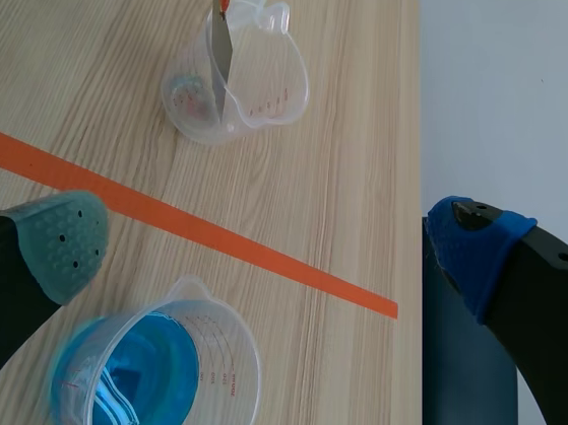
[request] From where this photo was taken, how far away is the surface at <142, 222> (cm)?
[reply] Approx. 28.9 centimetres.
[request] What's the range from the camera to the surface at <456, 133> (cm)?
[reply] Approx. 101.8 centimetres.
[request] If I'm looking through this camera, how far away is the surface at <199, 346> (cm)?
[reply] Approx. 25.1 centimetres.
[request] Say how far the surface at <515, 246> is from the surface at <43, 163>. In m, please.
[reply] Approx. 0.263 metres.
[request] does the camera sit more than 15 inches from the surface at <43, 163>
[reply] No.
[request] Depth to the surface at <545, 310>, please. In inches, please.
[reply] Approx. 2.9 inches.
